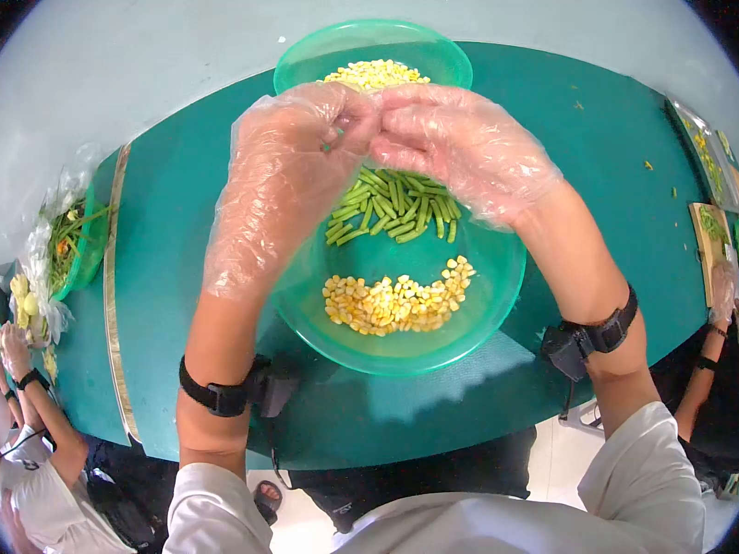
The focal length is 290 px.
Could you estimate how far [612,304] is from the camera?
0.588ft

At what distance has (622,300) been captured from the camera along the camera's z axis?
178 millimetres

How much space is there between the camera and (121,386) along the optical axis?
0.32 metres

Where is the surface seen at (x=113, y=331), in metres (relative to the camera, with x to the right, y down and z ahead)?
(-0.432, 0.084, 0.327)

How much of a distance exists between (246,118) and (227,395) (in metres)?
0.20

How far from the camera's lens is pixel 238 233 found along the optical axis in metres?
0.15

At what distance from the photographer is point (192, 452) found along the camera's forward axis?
0.20 m

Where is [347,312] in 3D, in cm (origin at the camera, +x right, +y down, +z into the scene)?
(-2.2, 3.5, 28.3)

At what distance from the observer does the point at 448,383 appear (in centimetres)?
28.7

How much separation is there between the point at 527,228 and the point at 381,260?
163 mm

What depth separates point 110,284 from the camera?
0.33m

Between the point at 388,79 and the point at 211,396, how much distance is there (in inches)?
17.10

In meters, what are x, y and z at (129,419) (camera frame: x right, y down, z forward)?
(-0.411, 0.237, 0.306)

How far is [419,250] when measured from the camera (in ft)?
1.00

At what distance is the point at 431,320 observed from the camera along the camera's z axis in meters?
0.28

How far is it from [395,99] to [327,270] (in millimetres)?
185
